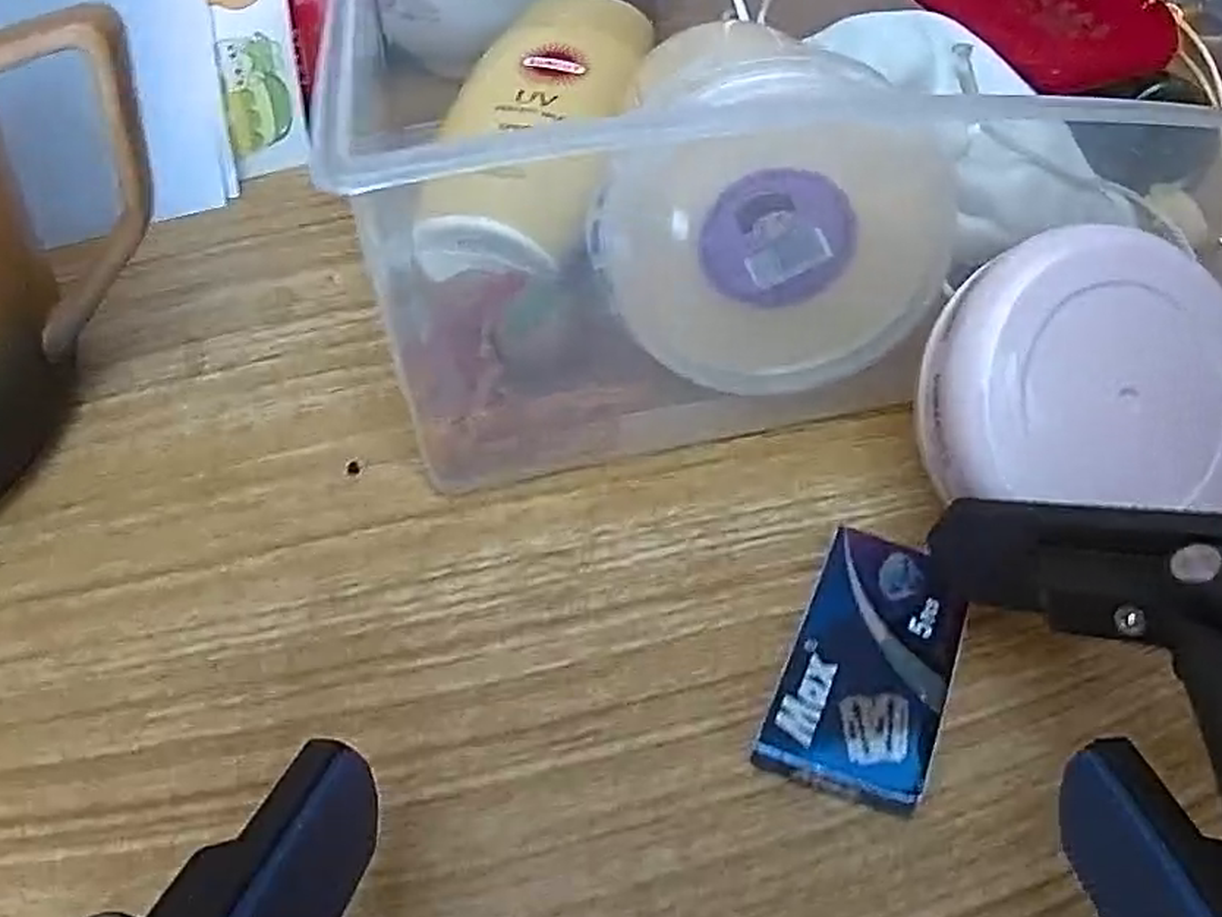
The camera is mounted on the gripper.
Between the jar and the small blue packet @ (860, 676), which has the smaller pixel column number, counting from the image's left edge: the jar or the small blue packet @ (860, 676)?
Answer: The small blue packet
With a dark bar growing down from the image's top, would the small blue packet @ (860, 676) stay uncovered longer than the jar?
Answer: Yes
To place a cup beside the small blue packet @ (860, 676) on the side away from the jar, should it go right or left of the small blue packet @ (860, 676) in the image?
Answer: Left
